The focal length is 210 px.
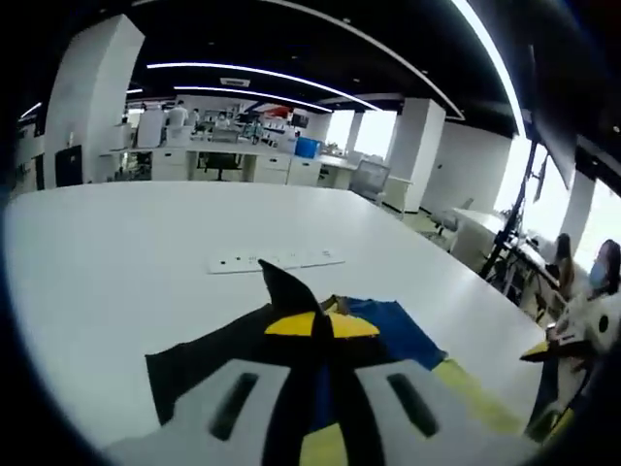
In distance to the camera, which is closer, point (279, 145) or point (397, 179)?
point (279, 145)

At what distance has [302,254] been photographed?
1.475 feet

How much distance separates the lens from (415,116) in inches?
144.86

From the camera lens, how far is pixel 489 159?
10.928ft

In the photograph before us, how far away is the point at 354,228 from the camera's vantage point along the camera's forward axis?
2.162 feet

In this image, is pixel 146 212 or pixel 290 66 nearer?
pixel 146 212

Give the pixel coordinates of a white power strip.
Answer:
(277,260)

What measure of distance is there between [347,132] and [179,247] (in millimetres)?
6450

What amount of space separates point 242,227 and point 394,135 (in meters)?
5.44

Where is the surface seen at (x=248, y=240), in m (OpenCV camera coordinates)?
(-0.162, 0.027, 0.451)

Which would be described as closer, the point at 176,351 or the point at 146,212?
the point at 176,351

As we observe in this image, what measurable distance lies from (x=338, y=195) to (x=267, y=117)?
18.291ft

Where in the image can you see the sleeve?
(286,292)

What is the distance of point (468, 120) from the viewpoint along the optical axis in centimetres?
359.9

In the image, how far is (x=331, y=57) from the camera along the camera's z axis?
299.8 cm

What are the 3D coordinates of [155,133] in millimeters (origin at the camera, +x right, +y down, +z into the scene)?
(-1690, -977, 1428)

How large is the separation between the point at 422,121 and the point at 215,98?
6080mm

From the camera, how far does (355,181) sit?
9.096 feet

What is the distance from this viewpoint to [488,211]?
347.6 cm
